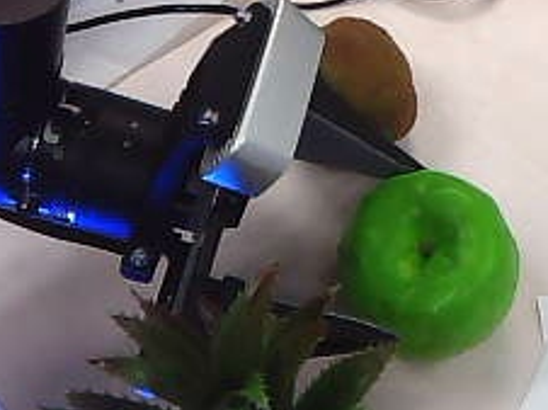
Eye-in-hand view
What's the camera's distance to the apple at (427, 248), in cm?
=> 46.1 cm
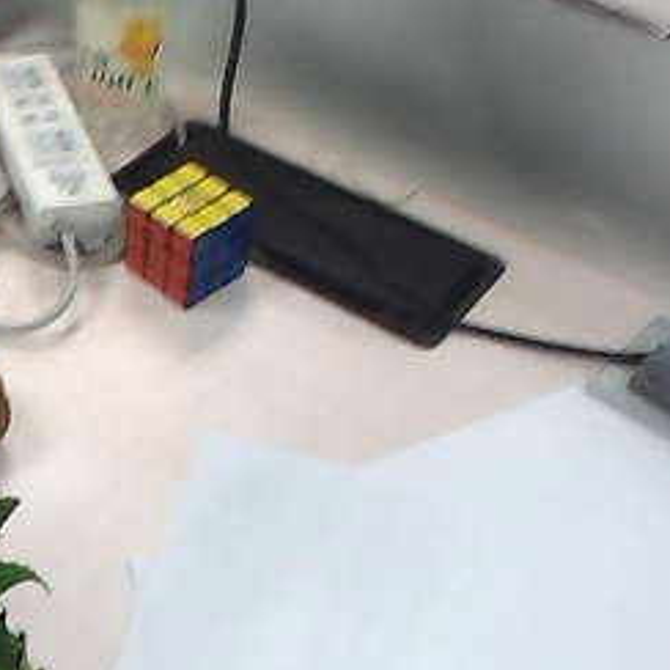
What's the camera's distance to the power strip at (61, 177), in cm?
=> 81.5 cm
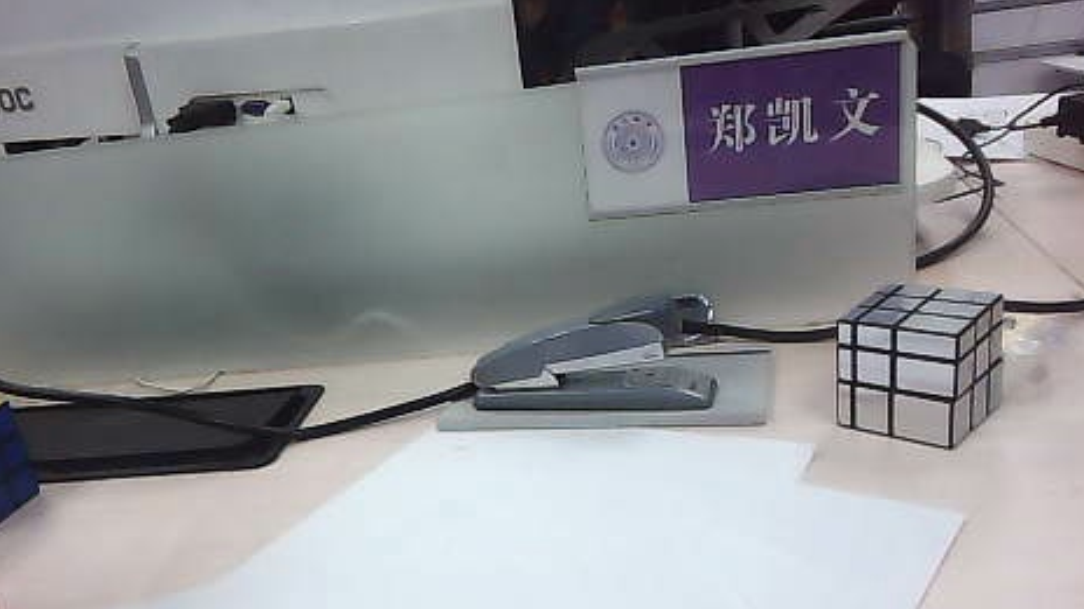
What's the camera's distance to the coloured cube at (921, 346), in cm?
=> 49.1 cm
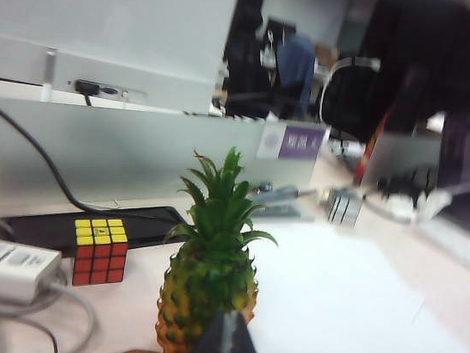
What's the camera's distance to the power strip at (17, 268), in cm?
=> 41.2 cm
